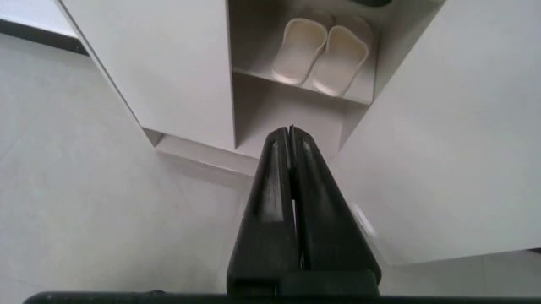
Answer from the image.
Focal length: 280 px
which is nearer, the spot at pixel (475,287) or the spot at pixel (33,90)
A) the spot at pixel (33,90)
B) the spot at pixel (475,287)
B
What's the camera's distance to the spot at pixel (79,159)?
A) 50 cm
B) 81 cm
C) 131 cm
B
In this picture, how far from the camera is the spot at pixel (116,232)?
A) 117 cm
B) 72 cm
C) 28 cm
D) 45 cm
B
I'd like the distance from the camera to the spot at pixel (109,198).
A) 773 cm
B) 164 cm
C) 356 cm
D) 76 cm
D
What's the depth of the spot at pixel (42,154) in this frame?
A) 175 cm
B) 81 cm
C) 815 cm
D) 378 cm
B
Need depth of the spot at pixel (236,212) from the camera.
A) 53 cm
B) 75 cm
B
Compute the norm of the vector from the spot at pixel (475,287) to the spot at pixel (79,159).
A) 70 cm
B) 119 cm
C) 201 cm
B
